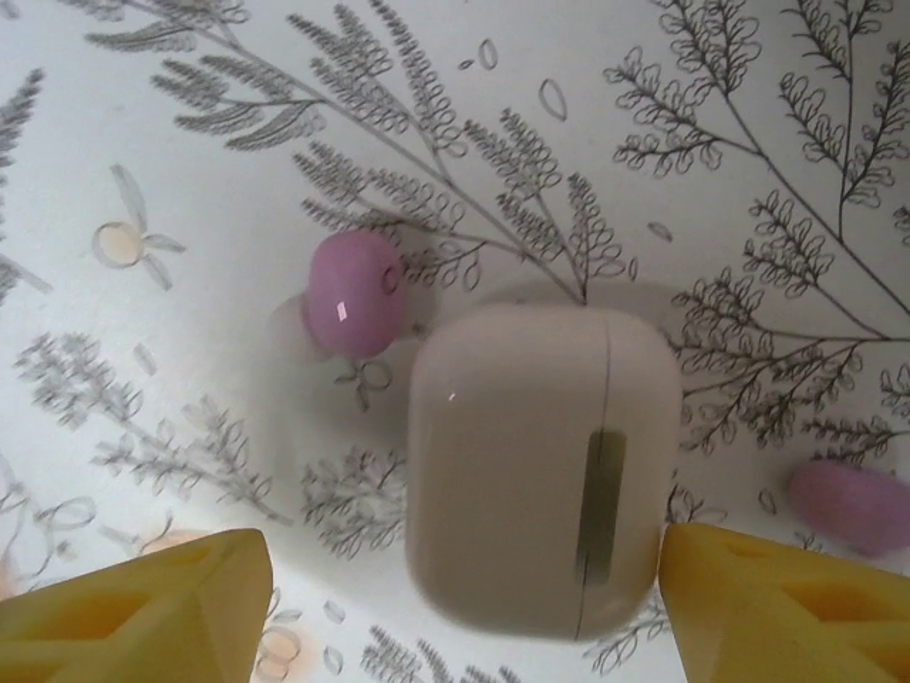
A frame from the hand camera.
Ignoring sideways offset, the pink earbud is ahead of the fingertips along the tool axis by 14 mm.
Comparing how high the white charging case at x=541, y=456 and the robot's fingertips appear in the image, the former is higher.
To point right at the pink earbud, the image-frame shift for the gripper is up.
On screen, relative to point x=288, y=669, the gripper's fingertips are higher.
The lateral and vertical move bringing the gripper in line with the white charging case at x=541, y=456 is 11 mm right and 20 mm up.
